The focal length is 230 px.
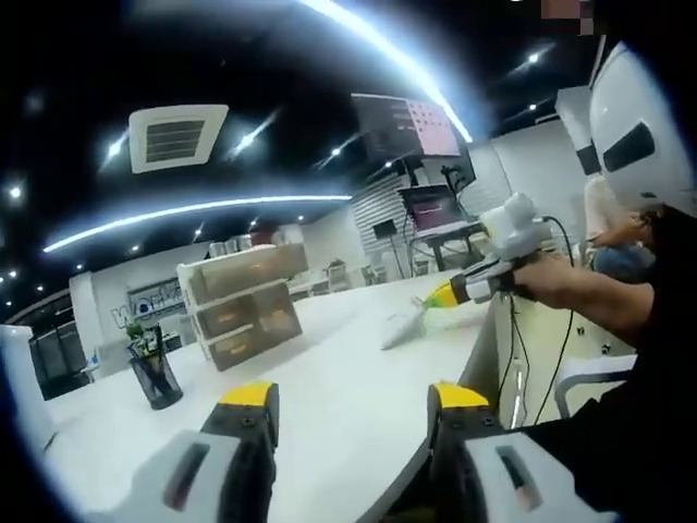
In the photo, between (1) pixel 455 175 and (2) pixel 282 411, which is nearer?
(2) pixel 282 411

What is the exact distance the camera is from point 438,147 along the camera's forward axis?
3.162 feet

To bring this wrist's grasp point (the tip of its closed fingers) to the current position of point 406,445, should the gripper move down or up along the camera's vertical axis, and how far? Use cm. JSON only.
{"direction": "down", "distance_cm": 7.2}

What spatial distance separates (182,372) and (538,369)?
1.60m

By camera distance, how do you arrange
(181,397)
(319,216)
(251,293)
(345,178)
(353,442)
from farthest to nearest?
(319,216) → (345,178) → (251,293) → (181,397) → (353,442)

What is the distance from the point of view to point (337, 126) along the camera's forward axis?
9.469 feet

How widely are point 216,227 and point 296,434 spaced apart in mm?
5530

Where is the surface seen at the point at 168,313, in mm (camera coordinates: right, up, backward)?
(-3937, -796, -3680)

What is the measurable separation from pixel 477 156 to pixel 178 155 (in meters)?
5.23

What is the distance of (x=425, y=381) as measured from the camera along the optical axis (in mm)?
206

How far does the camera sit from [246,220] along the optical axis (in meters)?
5.04

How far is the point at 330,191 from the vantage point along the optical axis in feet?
17.34

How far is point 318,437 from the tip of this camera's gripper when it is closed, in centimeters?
10.4

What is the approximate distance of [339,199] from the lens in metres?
5.86

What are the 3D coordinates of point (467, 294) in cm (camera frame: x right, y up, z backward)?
(14.6, -2.4, -26.6)

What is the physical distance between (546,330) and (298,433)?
1795mm

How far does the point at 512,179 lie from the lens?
3582 millimetres

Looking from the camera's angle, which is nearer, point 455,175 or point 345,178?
point 455,175

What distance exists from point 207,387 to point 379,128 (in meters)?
1.04

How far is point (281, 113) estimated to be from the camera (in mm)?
2198

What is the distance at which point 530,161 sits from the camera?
3.15 metres

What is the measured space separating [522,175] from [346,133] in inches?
139.90

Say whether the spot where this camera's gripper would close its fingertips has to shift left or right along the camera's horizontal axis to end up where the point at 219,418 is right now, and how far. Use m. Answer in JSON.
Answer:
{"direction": "left", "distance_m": 0.046}

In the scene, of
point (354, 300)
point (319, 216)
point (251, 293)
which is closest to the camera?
point (251, 293)

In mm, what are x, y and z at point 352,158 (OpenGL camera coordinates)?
(-14, 2295, -4089)

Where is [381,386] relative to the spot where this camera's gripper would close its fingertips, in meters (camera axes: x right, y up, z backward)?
(0.033, -0.067, -0.100)
